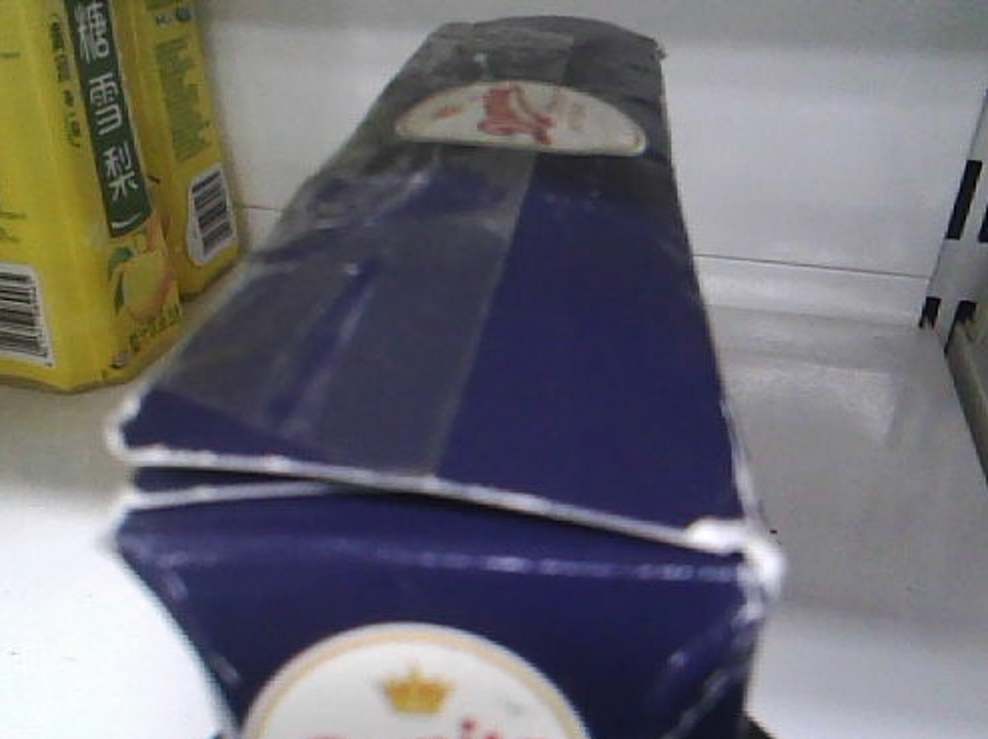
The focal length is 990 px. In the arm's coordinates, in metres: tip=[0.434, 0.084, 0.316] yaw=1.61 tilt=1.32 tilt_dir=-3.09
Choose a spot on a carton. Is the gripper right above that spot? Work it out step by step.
Carton: pixel (443, 521)
Spot straight below the gripper: (476, 697)
Gap right in the image ~ -0.002 m
Gap up in the image ~ -0.034 m, ignoring height (the point only appears above the landing spot because of the viewpoint)
Image right, in the arm's axes = (cos(yaw), sin(yaw)) = (cos(1.61), sin(1.61)) = (-0.039, 0.999)
Image up, in the arm's axes = (-sin(yaw), cos(yaw)) = (-0.999, -0.039)
Move = gap right * image right + gap up * image up = -0.002 * (-0.039, 0.999) + (-0.034) * (-0.999, -0.039) = (0.034, -0.001) m
Target = tip + move = (0.434, 0.084) + (0.034, -0.001) = (0.468, 0.083) m
Length of the move = sqrt(0.034**2 + (-0.001)**2) = 0.034 m
Lined up (within 0.02 m)? 0.034 >= 0.02, so no
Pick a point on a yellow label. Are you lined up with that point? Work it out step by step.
Yellow label: pixel (163, 49)
Spot straight below the gripper: (476, 697)
Gap right in the image ~ -0.101 m
Gap up in the image ~ 0.258 m
Image right, in the arm's axes = (cos(yaw), sin(yaw)) = (cos(1.61), sin(1.61)) = (-0.039, 0.999)
Image up, in the arm's axes = (-sin(yaw), cos(yaw)) = (-0.999, -0.039)
Move = gap right * image right + gap up * image up = -0.101 * (-0.039, 0.999) + 0.258 * (-0.999, -0.039) = (-0.254, -0.111) m
Target = tip + move = (0.434, 0.084) + (-0.254, -0.111) = (0.180, -0.027) m
Length of the move = sqrt((-0.254)**2 + (-0.111)**2) = 0.277 m
Lined up (within 0.02 m)? 0.277 >= 0.02, so no
